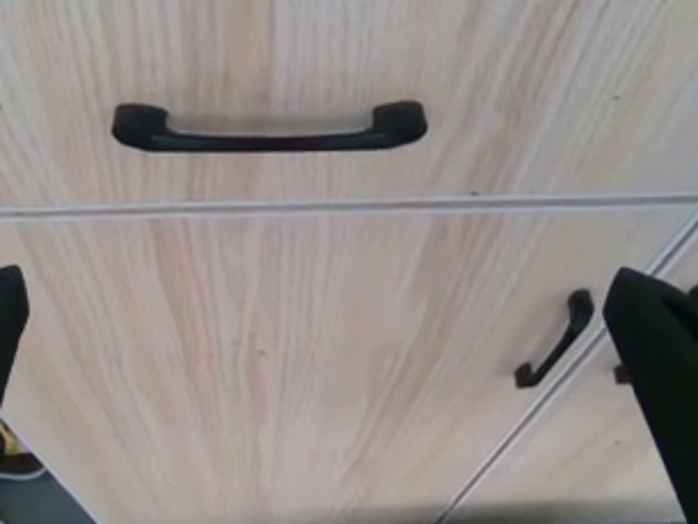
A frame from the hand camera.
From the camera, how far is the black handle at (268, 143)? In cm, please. about 31.4 centimetres
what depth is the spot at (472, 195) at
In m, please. about 0.380 metres
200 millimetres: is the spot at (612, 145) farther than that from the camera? yes
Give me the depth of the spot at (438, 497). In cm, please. about 86.6 centimetres
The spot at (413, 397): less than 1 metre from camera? yes
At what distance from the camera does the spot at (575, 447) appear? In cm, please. about 73.3 centimetres
